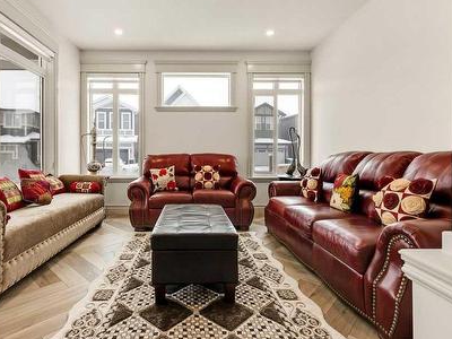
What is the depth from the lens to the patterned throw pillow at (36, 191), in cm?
296.3
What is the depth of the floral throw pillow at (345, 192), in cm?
258.6
